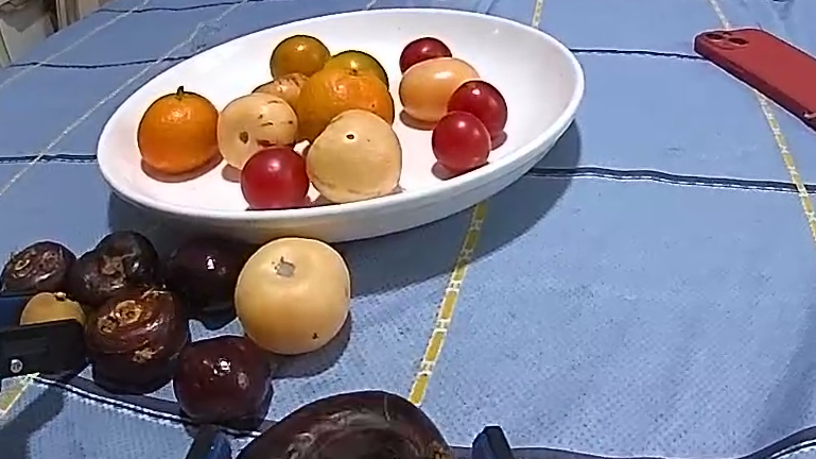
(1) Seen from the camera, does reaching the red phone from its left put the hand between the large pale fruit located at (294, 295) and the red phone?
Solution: yes
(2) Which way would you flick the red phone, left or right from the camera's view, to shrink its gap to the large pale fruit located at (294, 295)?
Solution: left
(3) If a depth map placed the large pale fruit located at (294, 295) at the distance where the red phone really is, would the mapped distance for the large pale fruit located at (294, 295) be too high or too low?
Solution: too high
